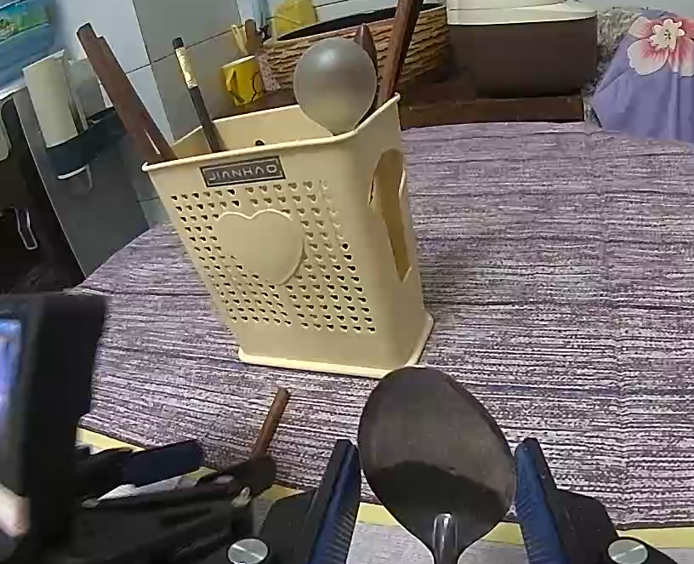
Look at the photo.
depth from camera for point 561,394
0.27 metres from the camera.
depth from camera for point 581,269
0.35 metres from the camera.
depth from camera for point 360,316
0.29 metres from the camera.
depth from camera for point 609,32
0.74 metres from the camera.
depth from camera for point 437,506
0.12 metres from the camera.
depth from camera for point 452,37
0.75 metres from the camera.
